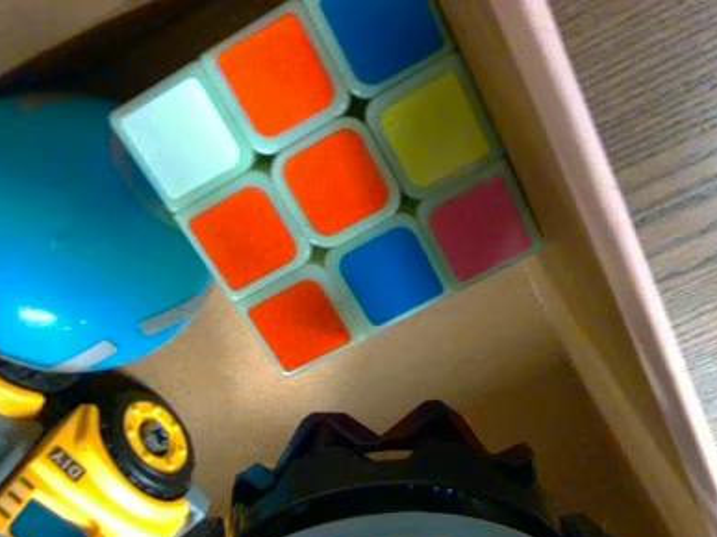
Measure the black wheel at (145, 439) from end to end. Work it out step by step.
Physical size ≈ 3.2 cm
Edge pixels: (130, 391), (165, 498)
Size in pixels = √((165 - 130)² + (498 - 391)²) = 113 px
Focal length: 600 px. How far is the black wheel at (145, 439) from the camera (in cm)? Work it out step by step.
Distance from the camera = focal length · physical size / size in pixels = 600 · 3.2 / 113 = 17.0 cm
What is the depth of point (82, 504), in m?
0.141
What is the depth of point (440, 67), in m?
0.095
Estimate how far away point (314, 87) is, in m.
0.096
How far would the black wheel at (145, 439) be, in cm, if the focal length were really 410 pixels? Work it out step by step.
Distance from the camera = focal length · physical size / size in pixels = 410 · 3.2 / 113 = 11.6 cm
